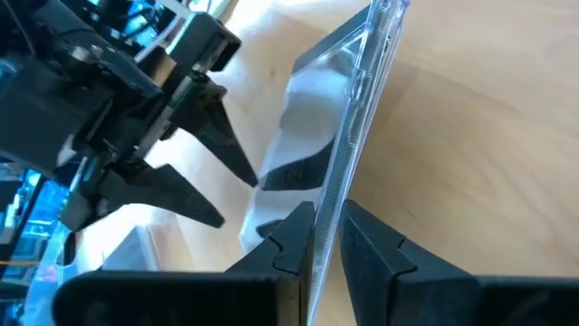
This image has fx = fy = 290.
(1) Could you estimate how far the spot at pixel (289, 23) is from the camera? Report lengths in inches. Just the number.
Solution: 10.5
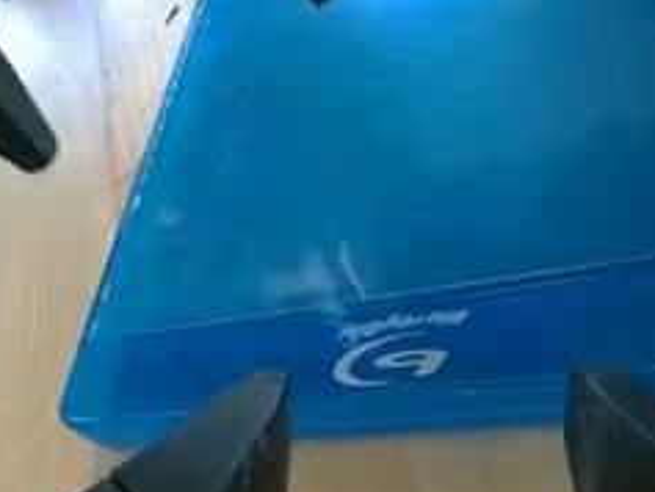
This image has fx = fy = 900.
(2) Could you estimate how far the spot at pixel (258, 78) is from the camera? Report lengths in inches. Just the number.
Solution: 7.3
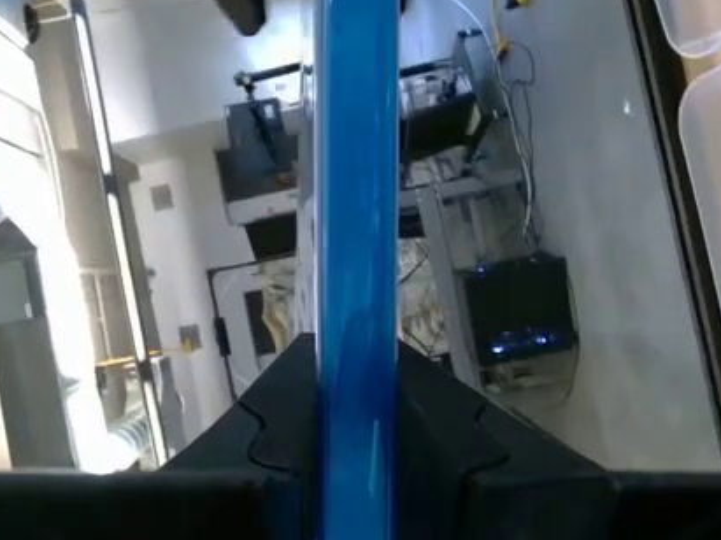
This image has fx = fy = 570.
(3) Could you estimate how far the translucent blue jewel case seen at (355, 202) is from the camera? Report lengths in inches. Just the number.
Solution: 3.3
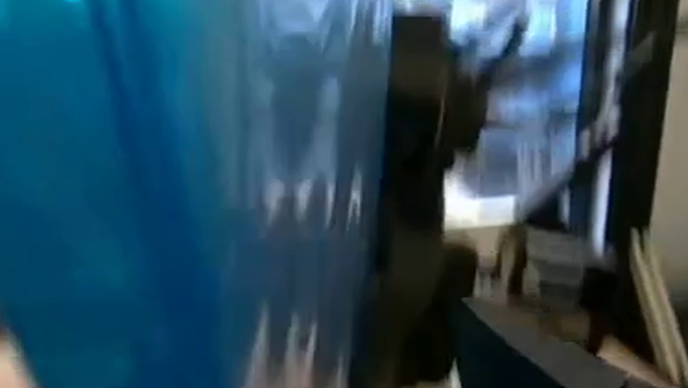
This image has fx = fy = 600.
(4) Could you estimate how far the spot at pixel (624, 206) is from the camera? Report lengths in inches. Just the number.
Solution: 26.1
